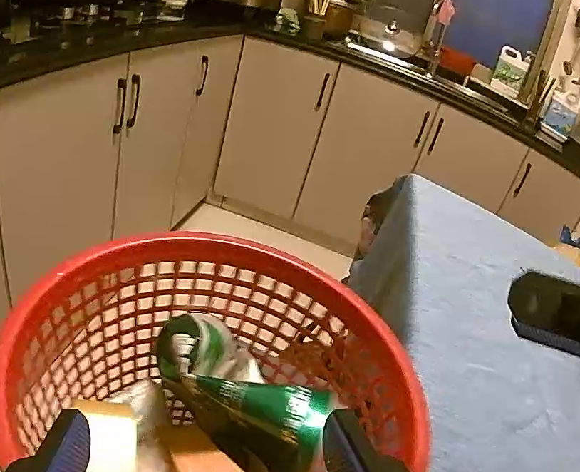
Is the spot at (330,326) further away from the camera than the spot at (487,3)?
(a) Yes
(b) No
b
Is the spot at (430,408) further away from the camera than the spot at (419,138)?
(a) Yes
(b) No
b
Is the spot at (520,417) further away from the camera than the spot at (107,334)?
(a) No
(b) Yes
b
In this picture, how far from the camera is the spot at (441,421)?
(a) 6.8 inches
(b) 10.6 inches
b
